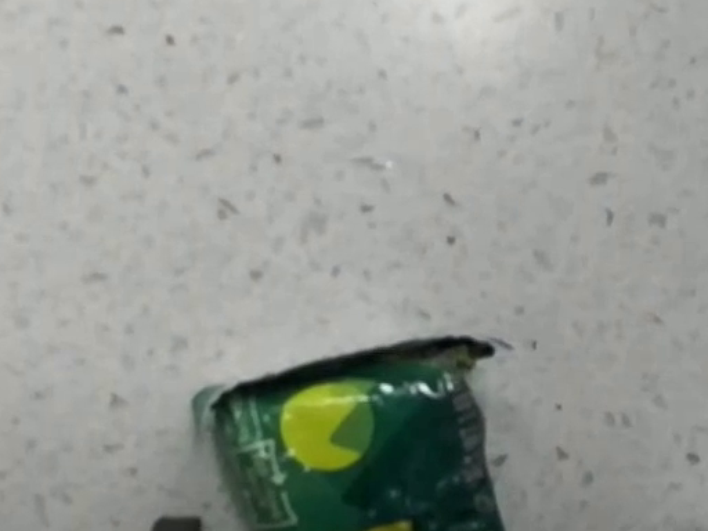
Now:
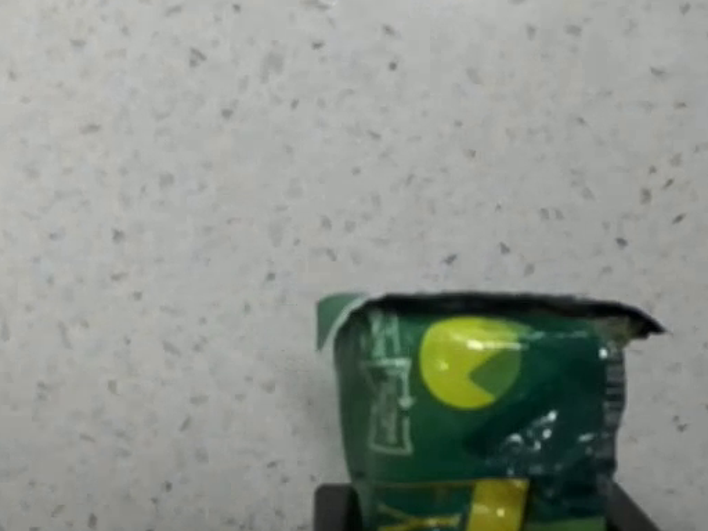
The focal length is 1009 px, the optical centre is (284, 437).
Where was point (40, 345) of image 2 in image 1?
[12, 518]
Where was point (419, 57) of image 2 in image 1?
[486, 233]
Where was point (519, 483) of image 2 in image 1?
moved
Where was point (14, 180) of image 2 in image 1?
[0, 327]
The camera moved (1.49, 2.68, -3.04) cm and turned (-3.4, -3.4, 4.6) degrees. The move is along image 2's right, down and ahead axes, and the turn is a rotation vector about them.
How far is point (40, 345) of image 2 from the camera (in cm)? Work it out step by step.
In image 1: (12, 518)
Lens distortion: small
Corrected for the turn = (12, 518) rotated by (3.4, 3.4, -4.6) degrees = (81, 476)
Parallax in y = 476 - 345 = 131 px
Pixels from centre = 476 - 437 = 39 px
Depth = (focal length × move down - pixels from centre × move ahead) / parallax = (1009 × 2.68 - 39 × (-3.04)) / 131 = (2704.12 - (-118.56)) / 131 = 2822.68 / 131 = 21.5 cm
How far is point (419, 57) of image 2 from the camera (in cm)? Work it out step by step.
In image 1: (486, 233)
Lens distortion: small
Corrected for the turn = (486, 233) rotated by (3.4, 3.4, -4.6) degrees = (532, 148)
Parallax in x = 532 - 419 = 113 px
Pixels from centre = 532 - 284 = 248 px
Depth = (focal length × move right - pixels from centre × move ahead) / parallax = (1009 × 1.49 - 248 × (-3.04)) / 113 = (1503.41 - (-753.92)) / 113 = 2257.33 / 113 = 20.0 cm
